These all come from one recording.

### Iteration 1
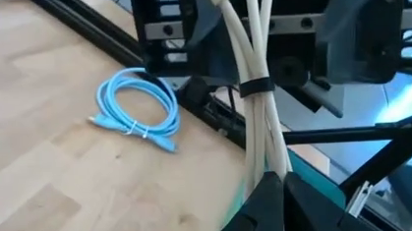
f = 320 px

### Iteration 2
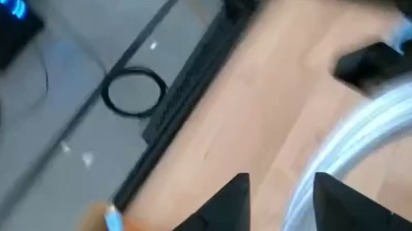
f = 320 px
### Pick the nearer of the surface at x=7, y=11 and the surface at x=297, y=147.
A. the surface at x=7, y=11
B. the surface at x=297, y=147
B

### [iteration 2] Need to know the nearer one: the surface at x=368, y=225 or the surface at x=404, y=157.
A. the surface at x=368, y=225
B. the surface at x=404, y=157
A

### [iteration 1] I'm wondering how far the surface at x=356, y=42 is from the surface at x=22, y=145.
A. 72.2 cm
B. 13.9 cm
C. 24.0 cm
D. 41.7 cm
D

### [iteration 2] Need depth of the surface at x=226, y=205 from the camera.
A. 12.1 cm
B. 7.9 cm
B

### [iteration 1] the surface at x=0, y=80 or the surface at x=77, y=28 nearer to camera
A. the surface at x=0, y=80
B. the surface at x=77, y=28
A

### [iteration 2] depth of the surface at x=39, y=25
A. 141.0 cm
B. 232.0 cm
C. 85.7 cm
B

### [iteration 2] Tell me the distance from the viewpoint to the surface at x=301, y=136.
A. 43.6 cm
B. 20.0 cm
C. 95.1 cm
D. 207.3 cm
A

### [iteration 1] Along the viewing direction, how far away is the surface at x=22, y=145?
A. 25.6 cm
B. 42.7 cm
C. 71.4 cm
B

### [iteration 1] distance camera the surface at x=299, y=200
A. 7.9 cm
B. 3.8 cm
A

